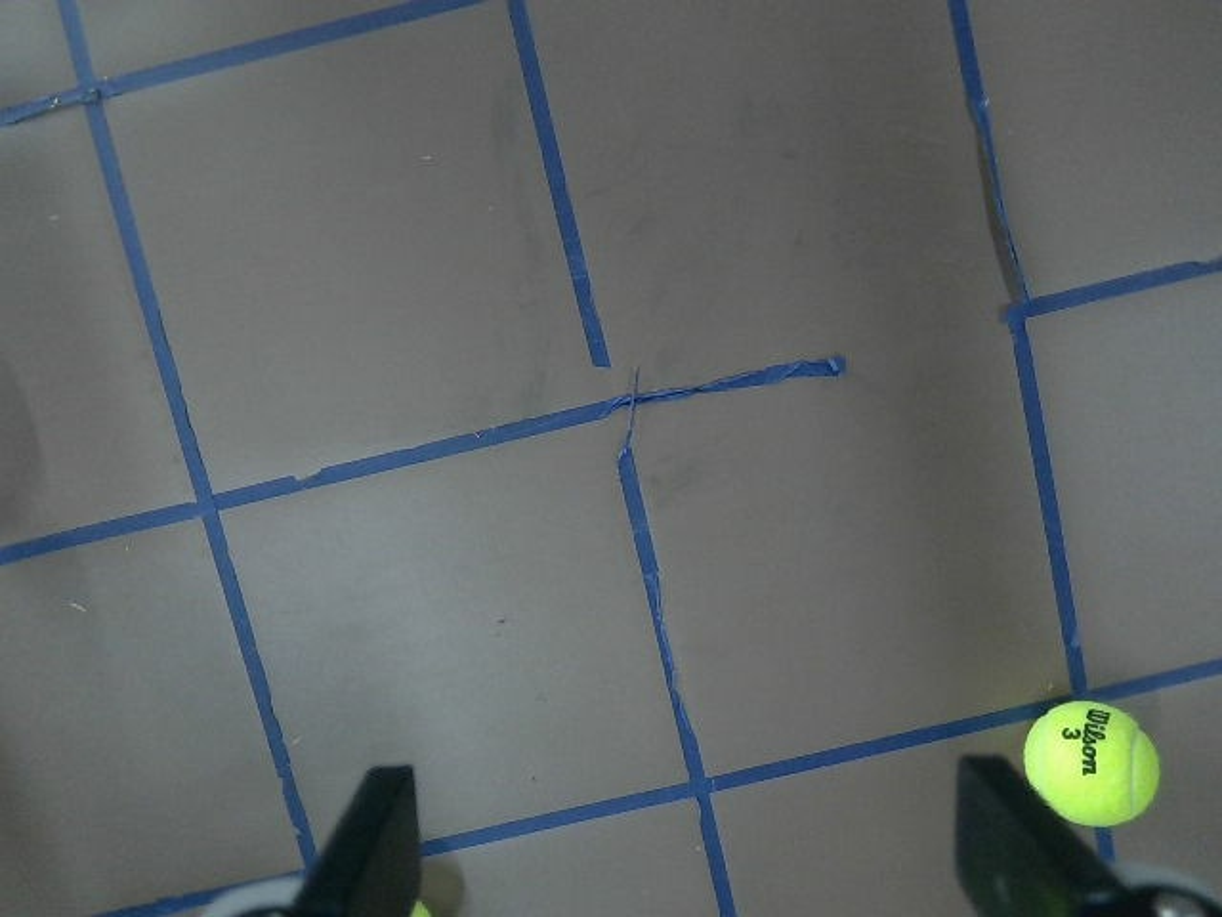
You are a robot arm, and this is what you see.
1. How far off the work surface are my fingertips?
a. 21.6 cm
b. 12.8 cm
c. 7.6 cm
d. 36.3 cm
d.
